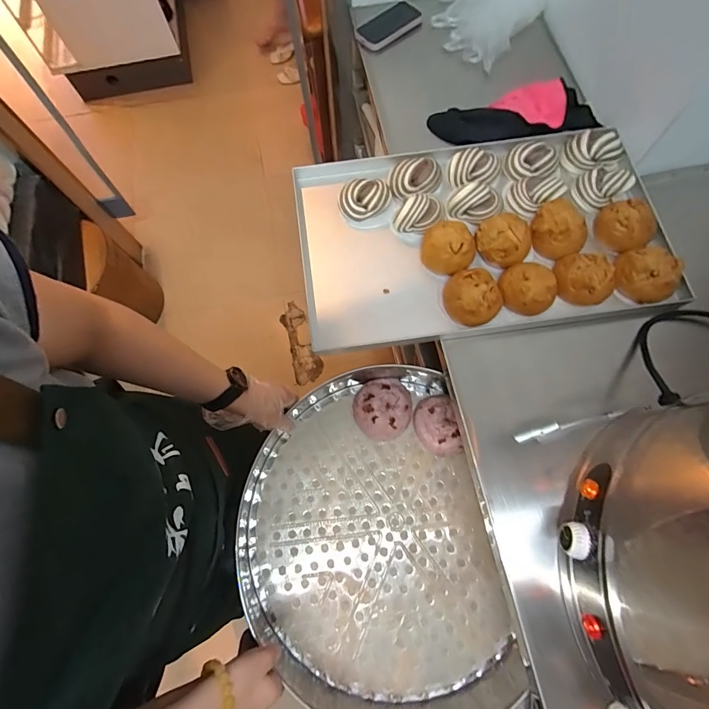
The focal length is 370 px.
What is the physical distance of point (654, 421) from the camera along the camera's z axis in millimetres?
459

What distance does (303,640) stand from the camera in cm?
59.5

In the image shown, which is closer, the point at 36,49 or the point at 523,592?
the point at 523,592

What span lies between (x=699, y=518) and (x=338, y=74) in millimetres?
1255

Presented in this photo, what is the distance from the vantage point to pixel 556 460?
768 mm

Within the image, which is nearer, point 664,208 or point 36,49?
point 664,208

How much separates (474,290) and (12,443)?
528 millimetres

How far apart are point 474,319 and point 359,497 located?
14.43 inches

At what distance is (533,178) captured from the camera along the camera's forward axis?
64.2 cm

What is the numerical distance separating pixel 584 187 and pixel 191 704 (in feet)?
3.000

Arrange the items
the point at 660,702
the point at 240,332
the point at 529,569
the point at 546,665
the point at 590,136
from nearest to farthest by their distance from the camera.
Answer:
the point at 660,702 → the point at 546,665 → the point at 590,136 → the point at 529,569 → the point at 240,332

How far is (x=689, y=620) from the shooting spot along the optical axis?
1.371 ft

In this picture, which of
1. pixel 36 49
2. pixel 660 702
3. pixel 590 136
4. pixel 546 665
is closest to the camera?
pixel 660 702

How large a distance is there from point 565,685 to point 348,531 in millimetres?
382

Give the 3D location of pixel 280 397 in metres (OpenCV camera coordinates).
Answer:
(-0.112, 0.065, 0.565)

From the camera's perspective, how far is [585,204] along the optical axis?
0.648 m

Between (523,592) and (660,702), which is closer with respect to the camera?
(660,702)

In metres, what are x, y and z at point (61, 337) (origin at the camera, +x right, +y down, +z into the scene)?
(-0.279, -0.016, 0.354)

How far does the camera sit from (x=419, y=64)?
826 millimetres

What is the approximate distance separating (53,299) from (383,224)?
1.596 feet

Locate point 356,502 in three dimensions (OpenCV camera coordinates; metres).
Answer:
(0.004, 0.262, 0.660)

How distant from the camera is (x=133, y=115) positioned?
2.063 meters

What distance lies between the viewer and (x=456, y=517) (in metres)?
0.649
